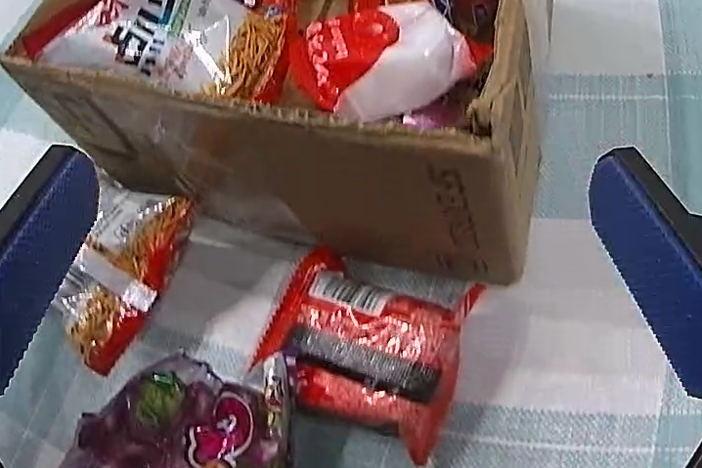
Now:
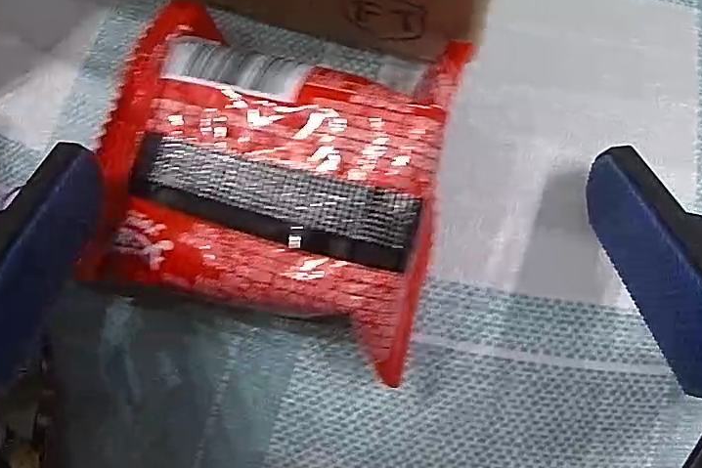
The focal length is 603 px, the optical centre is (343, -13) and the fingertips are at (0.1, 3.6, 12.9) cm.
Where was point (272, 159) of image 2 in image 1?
[366, 344]
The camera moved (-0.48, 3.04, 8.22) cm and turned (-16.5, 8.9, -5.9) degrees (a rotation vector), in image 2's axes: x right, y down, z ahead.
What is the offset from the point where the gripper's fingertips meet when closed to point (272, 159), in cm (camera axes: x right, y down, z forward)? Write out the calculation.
Same point in image 1: (366, 344)
Lens distortion: too large to triangulate
Estimated depth ~ 9.6 cm
Right of the camera = (x - centre x) * depth / focal length = (272 - 343) * 9.6 / 603 = -1.1 cm
Down from the camera = (y - centre y) * depth / focal length = (159 - (-13)) * 9.6 / 603 = 2.7 cm
Offset = (right, down, depth) - fingertips = (-1.1, 2.7, 9.6) - (0.1, 3.6, 12.9) = (-1.2, -0.9, -3.3) cm
Between the fingers? maybe
